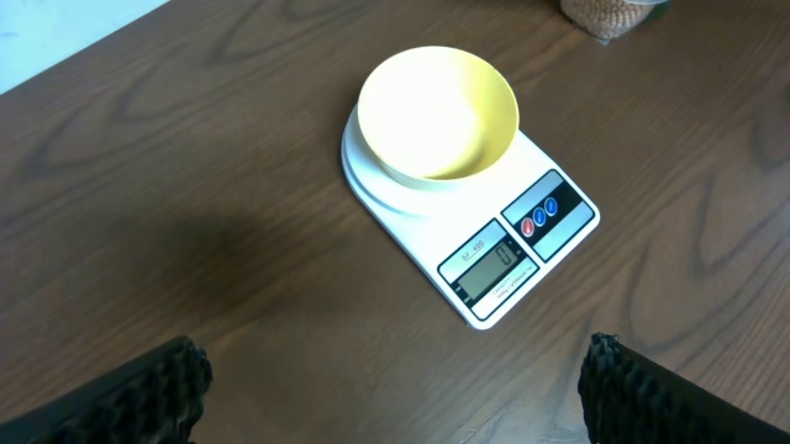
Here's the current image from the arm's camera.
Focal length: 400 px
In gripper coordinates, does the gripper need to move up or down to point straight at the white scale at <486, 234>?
down

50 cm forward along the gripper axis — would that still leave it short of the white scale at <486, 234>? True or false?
false

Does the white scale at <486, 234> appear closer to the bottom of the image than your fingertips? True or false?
false

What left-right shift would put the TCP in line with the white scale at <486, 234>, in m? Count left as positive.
-0.072

